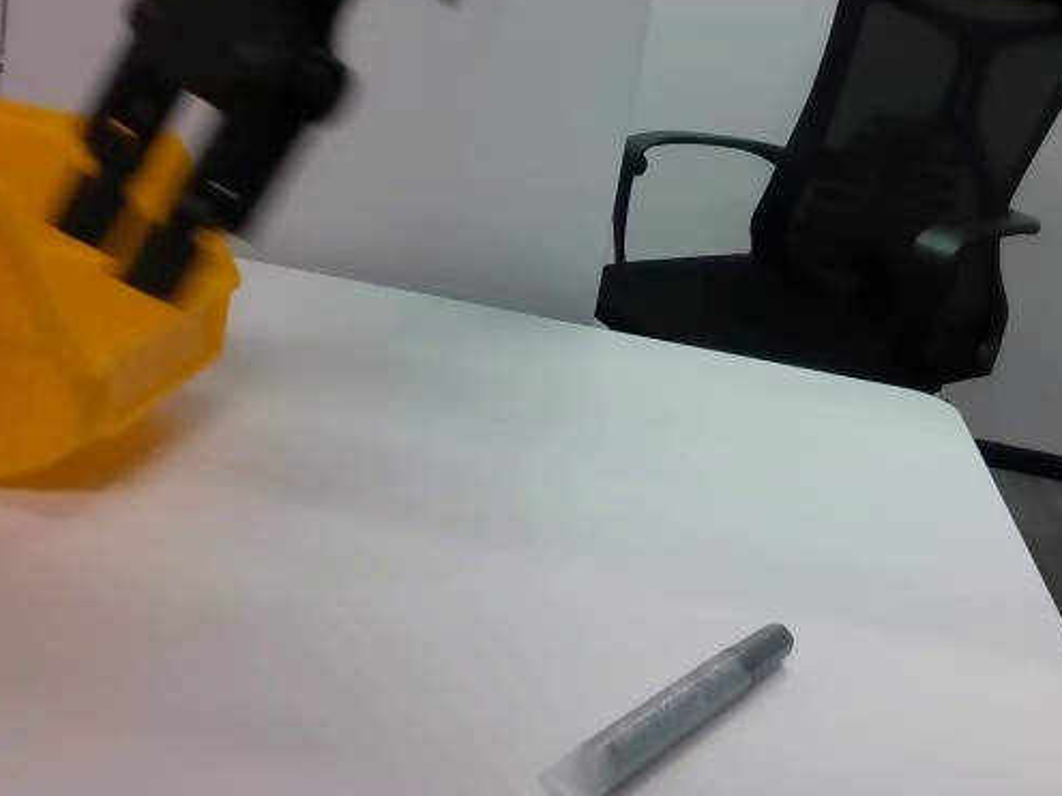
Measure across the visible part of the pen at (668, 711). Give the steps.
Physical size ≈ 1.6 cm
Opposite edges: (656, 695), (688, 739)
Size in pixels = sqrt((688 - 656)^2 + (739 - 695)^2) = 54 px
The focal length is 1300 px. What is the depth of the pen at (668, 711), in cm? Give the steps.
Distance = focal length * physical size / size in pixels = 1300 * 1.6 / 54 = 38.5 cm
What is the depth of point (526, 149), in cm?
85.0
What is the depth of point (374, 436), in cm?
59.4
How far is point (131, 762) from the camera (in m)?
0.354
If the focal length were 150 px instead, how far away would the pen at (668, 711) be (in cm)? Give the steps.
Distance = focal length * physical size / size in pixels = 150 * 1.6 / 54 = 4.4 cm
